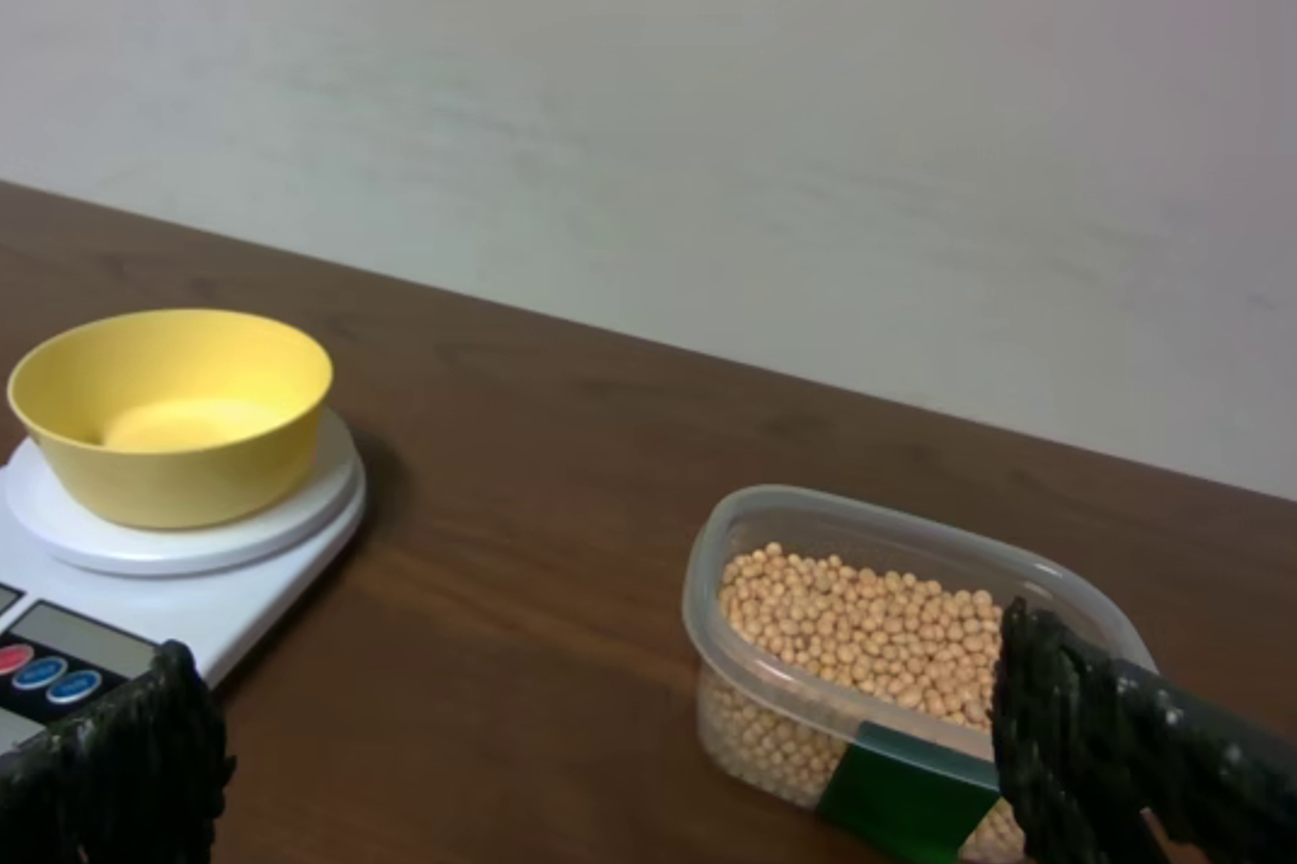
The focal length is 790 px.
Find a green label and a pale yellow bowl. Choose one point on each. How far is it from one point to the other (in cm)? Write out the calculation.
Green label: at (913, 790), depth ≈ 23.6 cm
Pale yellow bowl: at (165, 400), depth ≈ 36.3 cm
Difference in the image plane ≈ 31.8 cm
Depth difference = 36.3 - 23.6 = 12.7 cm
Total distance = √(difference in the image plane² + depth difference²) = √(31.8² + 12.7²) = 34.2 cm
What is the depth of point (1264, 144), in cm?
48.4
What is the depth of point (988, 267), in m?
0.553
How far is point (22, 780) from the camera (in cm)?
6.9
